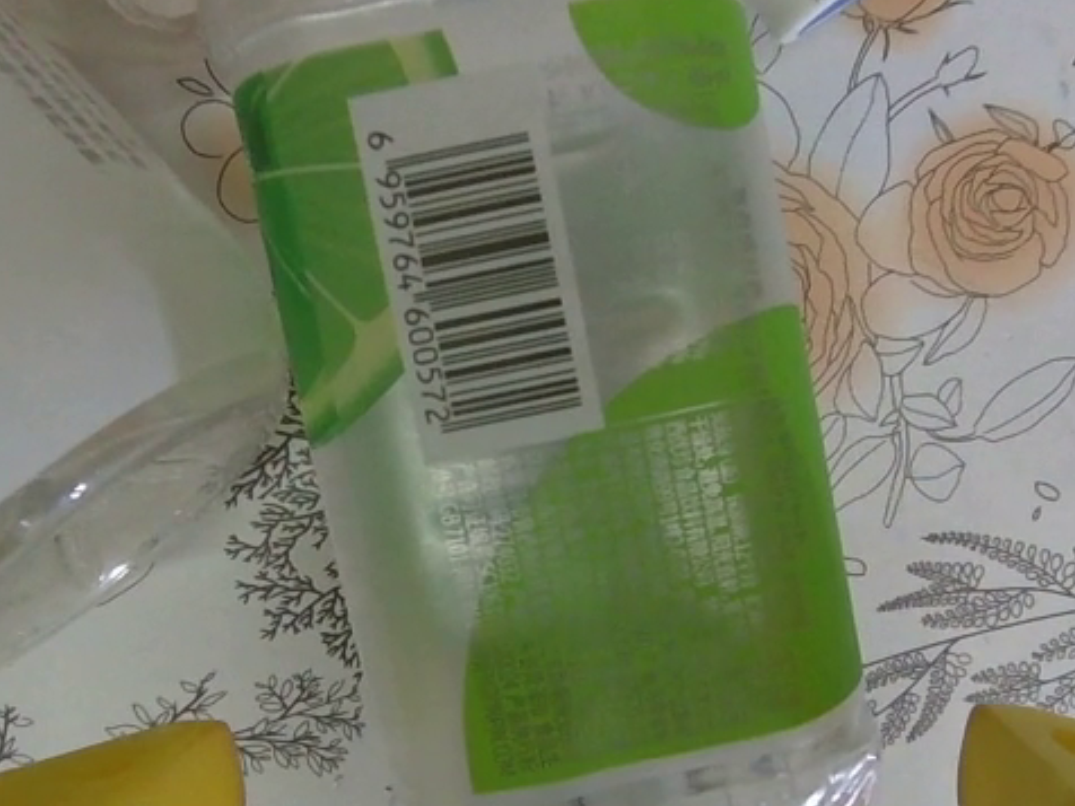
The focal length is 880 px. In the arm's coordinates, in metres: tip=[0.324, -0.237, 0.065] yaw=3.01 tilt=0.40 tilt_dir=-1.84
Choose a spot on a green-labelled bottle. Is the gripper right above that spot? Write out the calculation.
Green-labelled bottle: pixel (570, 479)
Spot straight below the gripper: (593, 756)
Offset right in the picture ~ -0.002 m
Offset up in the picture ~ 0.031 m
Picture right, in the arm's axes = (cos(yaw), sin(yaw)) = (cos(3.01), sin(3.01)) = (-0.991, 0.131)
Picture up, in the arm's axes = (-sin(yaw), cos(yaw)) = (-0.131, -0.991)
Move = offset right * picture right + offset up * picture up = -0.002 * (-0.991, 0.131) + 0.031 * (-0.131, -0.991) = (-0.002, -0.031) m
Target = tip + move = (0.324, -0.237) + (-0.002, -0.031) = (0.322, -0.268) m
Length of the move = sqrt((-0.002)**2 + (-0.031)**2) = 0.031 m
Lined up (within 0.02 m)? 0.031 >= 0.02, so no
